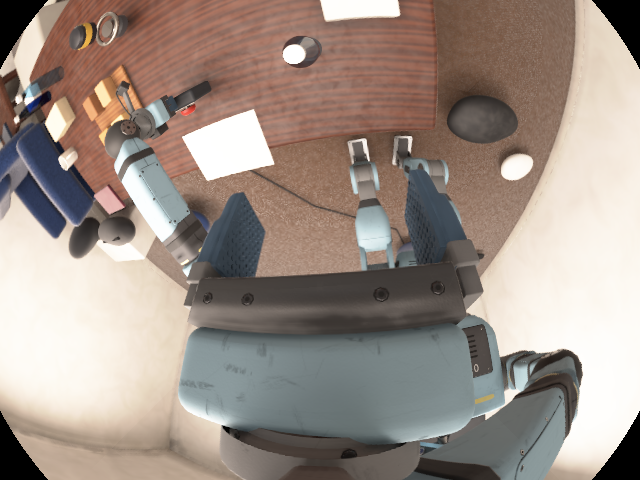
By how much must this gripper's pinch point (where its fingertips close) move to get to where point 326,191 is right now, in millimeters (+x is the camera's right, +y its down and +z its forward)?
(46, -355, 1542)

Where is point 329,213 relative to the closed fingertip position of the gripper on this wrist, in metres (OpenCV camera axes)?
(0.077, -0.205, 1.731)

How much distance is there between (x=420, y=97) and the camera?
472 mm

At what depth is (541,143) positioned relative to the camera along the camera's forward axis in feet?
3.329

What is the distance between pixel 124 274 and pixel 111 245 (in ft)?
2.823

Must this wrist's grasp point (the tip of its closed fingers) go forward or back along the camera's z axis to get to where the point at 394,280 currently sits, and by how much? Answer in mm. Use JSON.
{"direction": "back", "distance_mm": 66}

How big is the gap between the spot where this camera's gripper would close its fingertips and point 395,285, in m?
0.078

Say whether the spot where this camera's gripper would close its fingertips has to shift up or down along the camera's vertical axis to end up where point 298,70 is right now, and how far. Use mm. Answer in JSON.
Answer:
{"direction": "up", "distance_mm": 413}

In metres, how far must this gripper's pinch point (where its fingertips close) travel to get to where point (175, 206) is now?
0.316

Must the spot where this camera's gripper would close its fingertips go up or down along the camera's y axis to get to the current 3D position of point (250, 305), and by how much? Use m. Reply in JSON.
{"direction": "down", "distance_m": 0.044}

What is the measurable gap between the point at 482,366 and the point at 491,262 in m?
2.800

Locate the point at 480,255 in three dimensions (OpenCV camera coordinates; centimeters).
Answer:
(189.8, 18.3, 209.9)

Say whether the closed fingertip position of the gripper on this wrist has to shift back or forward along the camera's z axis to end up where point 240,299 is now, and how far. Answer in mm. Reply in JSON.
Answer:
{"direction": "back", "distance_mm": 60}

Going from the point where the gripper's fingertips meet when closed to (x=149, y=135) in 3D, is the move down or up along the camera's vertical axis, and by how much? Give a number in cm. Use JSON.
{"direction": "up", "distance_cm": 18.9}

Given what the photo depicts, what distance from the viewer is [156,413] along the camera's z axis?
199.7 centimetres

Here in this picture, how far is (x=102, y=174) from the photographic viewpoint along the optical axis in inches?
25.64

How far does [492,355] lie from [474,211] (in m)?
1.743

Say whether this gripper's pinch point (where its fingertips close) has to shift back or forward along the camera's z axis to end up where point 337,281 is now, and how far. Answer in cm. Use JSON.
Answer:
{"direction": "back", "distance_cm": 6.2}

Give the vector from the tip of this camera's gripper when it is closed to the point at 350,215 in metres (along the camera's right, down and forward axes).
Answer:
(0.256, -0.188, 1.722)

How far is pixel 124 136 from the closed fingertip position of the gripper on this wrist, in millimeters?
383
